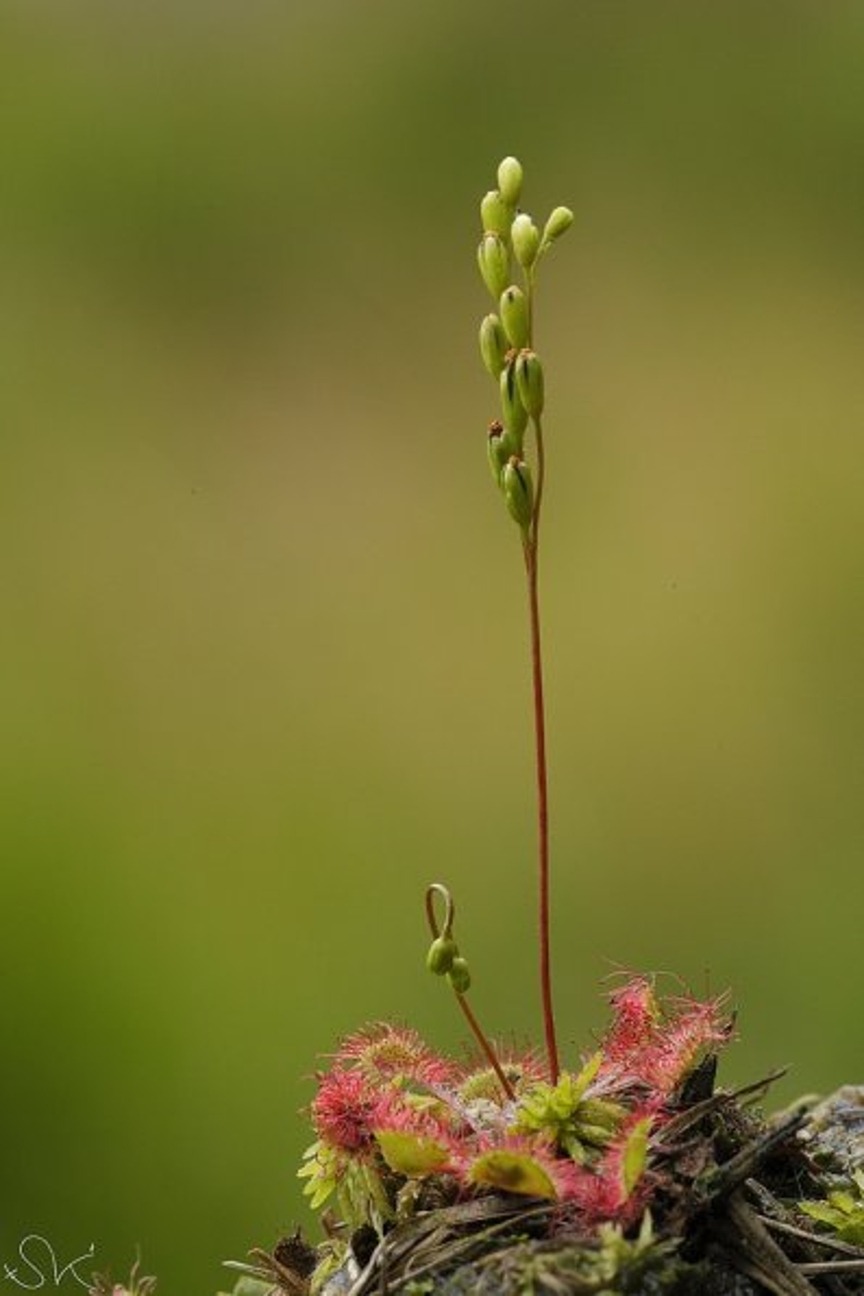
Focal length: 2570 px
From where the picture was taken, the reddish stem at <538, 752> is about 23.0 centimetres away.
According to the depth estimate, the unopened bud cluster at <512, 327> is 23.1 centimetres from the camera.
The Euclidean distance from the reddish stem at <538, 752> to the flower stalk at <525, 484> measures 2.4 centimetres.
